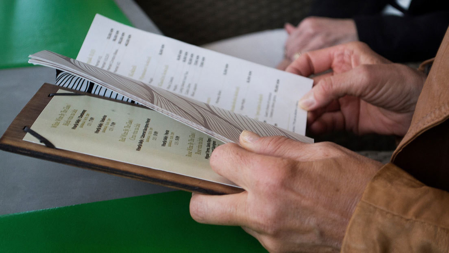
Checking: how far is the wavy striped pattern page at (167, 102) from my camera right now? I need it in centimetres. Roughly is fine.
around 42cm
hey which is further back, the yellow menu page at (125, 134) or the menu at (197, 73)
the menu
